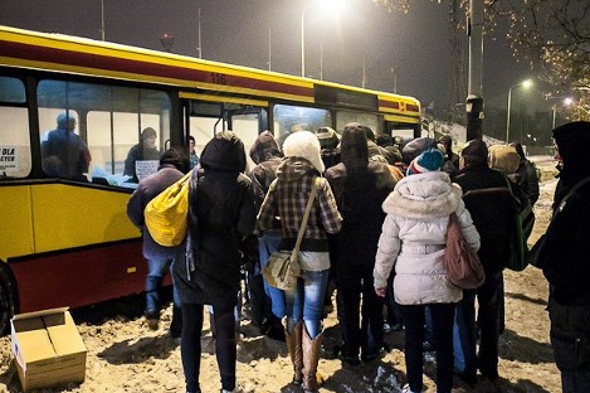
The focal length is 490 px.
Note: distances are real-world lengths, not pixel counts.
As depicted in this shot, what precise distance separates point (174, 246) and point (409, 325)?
187 centimetres

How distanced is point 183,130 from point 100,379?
3.32 meters

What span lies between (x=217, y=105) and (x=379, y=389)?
443 centimetres

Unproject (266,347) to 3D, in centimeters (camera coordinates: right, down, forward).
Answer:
(-30, 156, 507)

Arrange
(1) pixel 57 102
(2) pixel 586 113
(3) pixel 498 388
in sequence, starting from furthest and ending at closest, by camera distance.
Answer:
(2) pixel 586 113
(1) pixel 57 102
(3) pixel 498 388

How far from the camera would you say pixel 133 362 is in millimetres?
4680

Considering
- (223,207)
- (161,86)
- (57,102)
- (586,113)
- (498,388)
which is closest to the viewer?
(223,207)

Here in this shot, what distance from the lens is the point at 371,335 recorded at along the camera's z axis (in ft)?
15.5

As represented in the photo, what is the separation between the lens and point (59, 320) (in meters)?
4.37

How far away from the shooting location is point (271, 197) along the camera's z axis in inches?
160

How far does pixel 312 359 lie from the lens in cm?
409

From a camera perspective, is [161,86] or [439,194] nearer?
[439,194]

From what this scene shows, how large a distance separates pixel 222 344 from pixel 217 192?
3.84ft

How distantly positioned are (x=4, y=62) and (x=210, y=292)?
331cm

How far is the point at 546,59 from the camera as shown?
1472 cm

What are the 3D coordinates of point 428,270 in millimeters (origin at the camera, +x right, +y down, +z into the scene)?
(957, 531, 3588)

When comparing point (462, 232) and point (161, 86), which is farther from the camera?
point (161, 86)

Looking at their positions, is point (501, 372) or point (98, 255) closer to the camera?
point (501, 372)

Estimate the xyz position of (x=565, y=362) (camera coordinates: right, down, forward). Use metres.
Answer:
(1.85, 1.13, 3.44)

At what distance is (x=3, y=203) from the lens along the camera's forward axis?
4.73m

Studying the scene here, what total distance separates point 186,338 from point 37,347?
56.4 inches

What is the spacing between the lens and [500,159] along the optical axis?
190 inches

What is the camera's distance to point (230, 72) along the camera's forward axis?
23.3 ft
